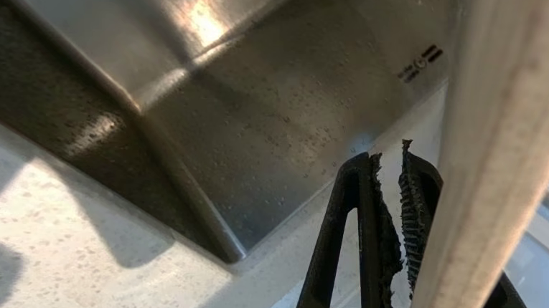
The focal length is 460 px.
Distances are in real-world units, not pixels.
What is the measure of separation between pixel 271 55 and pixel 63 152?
280 millimetres

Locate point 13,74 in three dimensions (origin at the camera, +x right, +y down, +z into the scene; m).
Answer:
(-0.136, -0.041, 0.269)

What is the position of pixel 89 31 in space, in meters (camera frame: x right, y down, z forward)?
(-0.153, -0.103, 0.423)

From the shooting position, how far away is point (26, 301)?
0.837 feet

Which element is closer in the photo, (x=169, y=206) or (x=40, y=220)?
(x=40, y=220)

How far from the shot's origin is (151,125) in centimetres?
48.2

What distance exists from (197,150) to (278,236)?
0.122 meters

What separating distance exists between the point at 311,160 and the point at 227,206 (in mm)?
87

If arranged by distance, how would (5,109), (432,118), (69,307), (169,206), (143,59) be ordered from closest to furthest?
(5,109), (69,307), (169,206), (432,118), (143,59)

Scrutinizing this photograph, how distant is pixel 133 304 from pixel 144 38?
250 millimetres

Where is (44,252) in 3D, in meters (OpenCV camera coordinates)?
(-0.112, 0.049, 0.242)

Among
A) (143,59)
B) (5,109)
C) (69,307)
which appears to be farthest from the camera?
(143,59)

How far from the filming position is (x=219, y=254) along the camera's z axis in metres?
0.382

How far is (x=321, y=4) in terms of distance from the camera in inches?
19.55

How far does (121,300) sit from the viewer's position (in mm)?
305

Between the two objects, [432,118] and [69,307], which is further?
[432,118]

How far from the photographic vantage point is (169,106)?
49.1cm

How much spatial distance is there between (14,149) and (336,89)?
30.2cm

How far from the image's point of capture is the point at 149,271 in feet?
1.000

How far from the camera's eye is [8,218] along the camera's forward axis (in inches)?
8.58

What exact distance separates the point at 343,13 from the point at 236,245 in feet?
0.855

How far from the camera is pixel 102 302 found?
0.963 ft

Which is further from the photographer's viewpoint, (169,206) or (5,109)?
(169,206)
